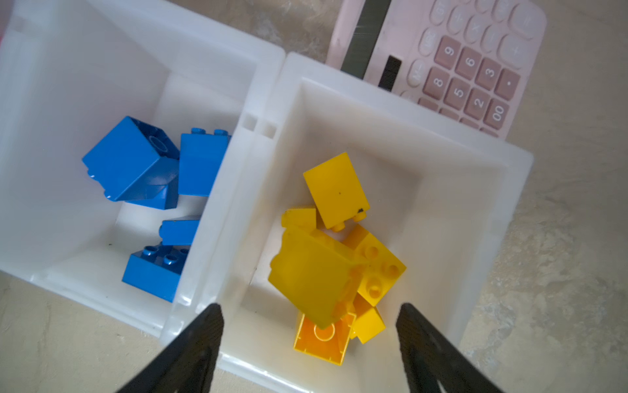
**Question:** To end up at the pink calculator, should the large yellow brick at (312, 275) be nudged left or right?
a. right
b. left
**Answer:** a

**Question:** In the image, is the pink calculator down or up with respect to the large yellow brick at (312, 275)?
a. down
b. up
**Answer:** b

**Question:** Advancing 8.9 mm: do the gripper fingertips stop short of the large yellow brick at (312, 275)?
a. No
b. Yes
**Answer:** b

